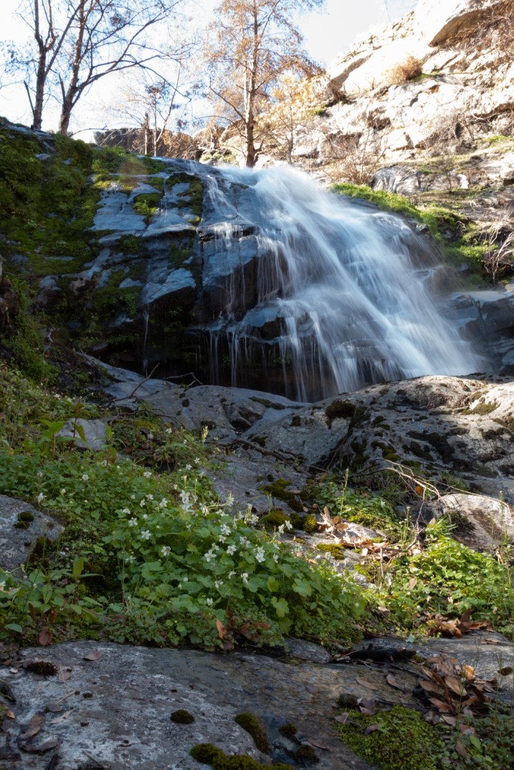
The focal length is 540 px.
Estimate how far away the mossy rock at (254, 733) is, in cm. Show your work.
Endpoints: (237, 714), (269, 753)
Real size ~ 16.3 cm
Apparent size = sqrt((269 - 237)**2 + (753 - 714)**2) = 50 px
Distance = focal length * real size / apparent size = 540 * 16.3 / 50 = 176.0 cm
